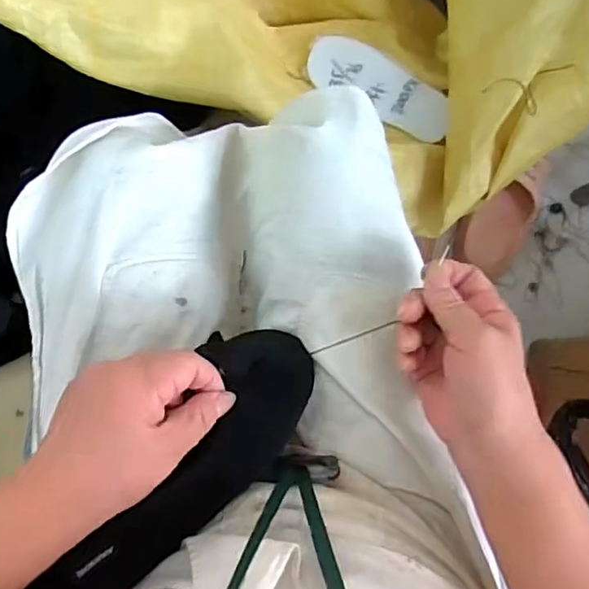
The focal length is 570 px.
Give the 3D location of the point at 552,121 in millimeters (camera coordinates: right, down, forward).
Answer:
(282, -189, 622)

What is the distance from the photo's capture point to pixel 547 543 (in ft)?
1.059

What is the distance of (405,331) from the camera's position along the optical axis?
1.199ft

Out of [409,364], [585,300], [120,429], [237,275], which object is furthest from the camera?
[585,300]

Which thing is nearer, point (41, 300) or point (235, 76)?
point (41, 300)

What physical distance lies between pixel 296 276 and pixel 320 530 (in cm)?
17.9

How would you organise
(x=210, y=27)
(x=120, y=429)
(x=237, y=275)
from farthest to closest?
(x=210, y=27)
(x=237, y=275)
(x=120, y=429)

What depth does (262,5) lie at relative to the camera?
755 millimetres

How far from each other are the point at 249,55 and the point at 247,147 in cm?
24.3

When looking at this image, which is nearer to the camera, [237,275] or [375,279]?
[375,279]

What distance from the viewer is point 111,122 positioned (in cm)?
46.1

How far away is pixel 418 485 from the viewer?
405mm

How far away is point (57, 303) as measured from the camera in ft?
1.393

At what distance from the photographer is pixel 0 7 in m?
0.562

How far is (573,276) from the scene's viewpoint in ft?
2.963

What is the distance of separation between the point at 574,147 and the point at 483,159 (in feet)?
1.333

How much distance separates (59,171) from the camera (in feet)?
1.435

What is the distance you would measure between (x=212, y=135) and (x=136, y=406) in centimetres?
25.9

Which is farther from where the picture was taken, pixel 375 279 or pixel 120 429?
pixel 375 279

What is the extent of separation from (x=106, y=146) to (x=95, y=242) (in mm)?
77

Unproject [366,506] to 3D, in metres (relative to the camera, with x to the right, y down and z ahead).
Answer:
(0.048, 0.142, 0.385)

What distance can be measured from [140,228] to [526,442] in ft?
0.991

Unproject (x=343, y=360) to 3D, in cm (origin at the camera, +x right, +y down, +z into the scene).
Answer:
(3.5, 4.7, 40.8)
